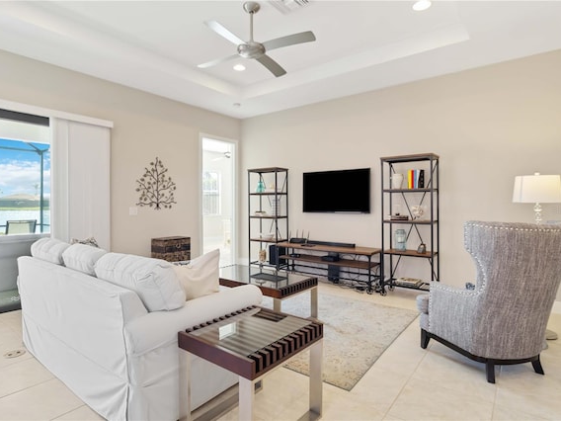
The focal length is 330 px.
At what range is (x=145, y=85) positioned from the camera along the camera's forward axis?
4.72 m

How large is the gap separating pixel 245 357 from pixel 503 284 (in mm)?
1812

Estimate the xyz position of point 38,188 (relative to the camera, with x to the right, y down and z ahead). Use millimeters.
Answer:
(-2990, -274, 3976)

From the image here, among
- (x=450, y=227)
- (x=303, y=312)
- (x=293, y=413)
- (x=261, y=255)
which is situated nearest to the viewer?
(x=293, y=413)

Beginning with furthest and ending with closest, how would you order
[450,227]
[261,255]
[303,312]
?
[261,255] > [450,227] > [303,312]

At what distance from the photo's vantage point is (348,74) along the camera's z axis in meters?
4.39

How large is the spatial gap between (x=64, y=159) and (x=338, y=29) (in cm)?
362

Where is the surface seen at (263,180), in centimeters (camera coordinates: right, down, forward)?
(-35, -59, 646)

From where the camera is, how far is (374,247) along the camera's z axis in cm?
503

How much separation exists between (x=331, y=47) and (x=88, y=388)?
4147 millimetres

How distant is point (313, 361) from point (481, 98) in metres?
4.01

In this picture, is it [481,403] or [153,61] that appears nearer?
[481,403]

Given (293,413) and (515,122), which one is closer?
(293,413)

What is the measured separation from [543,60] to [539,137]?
2.88 ft

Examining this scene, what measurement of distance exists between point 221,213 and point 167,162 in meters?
5.11

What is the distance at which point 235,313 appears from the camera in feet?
6.88

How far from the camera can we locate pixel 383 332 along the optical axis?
3195 mm

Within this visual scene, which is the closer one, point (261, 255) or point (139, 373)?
point (139, 373)

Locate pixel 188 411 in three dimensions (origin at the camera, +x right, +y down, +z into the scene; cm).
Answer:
(-51, 110, 180)

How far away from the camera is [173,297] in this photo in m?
1.82

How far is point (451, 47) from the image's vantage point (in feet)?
12.1

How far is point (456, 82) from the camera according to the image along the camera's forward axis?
438 centimetres

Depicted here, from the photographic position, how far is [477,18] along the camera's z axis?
315cm
